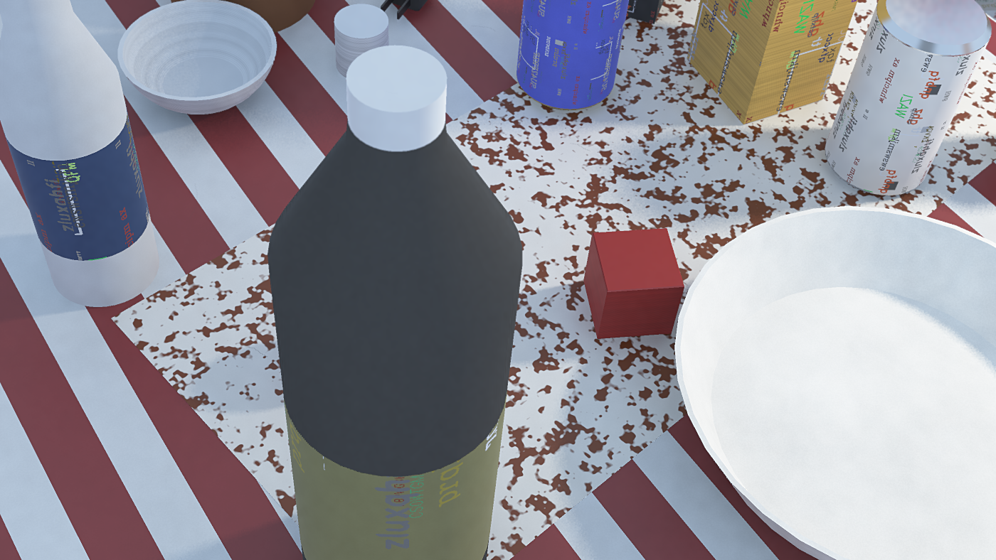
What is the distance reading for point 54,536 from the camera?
61.0cm

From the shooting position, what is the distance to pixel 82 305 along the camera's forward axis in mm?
701

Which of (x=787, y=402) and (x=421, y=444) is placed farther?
(x=787, y=402)

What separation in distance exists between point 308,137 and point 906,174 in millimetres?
375

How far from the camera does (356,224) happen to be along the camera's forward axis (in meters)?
0.392

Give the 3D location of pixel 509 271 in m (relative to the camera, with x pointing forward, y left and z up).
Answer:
(0.424, -0.004, 0.003)

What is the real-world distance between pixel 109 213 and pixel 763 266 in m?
0.361

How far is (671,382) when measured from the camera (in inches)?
27.28

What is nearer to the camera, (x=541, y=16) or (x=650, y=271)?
(x=650, y=271)

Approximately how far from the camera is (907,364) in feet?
2.318

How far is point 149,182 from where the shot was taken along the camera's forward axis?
0.764 m

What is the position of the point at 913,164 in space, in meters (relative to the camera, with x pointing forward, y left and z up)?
(0.773, -0.255, 0.071)

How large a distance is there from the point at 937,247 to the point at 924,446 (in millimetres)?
123

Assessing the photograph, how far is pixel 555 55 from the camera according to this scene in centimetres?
79.1

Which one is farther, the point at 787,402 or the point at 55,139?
the point at 787,402

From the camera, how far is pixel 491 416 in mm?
472

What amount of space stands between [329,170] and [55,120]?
25.4 cm
